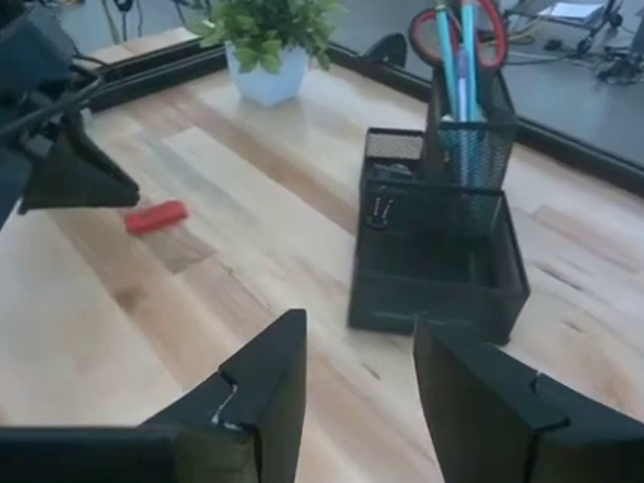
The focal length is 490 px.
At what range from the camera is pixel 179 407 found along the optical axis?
0.063m

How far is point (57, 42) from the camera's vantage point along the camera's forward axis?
300mm

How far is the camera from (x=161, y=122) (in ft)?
1.768

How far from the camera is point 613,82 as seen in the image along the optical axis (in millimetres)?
2560

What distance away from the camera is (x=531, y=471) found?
0.060 m

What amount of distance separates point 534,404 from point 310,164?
0.426m

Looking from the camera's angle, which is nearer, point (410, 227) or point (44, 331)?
point (44, 331)

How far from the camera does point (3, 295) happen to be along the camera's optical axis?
350mm

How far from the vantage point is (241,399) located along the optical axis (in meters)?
0.065

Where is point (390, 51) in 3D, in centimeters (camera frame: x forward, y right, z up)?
(62.0, 8.6, 24.0)

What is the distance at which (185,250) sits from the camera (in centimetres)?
38.8

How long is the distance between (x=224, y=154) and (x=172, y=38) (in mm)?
309

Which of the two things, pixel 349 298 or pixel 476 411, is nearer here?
pixel 476 411

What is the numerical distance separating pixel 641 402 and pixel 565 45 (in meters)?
3.117

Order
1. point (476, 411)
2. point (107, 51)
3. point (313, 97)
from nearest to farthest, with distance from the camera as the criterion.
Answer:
1. point (476, 411)
2. point (313, 97)
3. point (107, 51)

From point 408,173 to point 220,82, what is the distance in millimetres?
313

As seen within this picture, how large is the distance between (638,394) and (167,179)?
403 mm

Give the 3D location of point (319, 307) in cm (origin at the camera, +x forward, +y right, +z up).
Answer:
(34.4, -0.2, -4.6)

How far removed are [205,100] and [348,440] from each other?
0.441m

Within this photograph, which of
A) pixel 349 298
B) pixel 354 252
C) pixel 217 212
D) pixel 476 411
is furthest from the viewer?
pixel 217 212

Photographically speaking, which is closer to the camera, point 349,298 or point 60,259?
point 349,298

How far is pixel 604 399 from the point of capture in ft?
0.955

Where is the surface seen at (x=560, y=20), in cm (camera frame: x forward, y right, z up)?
(286.1, 139.3, 129.4)
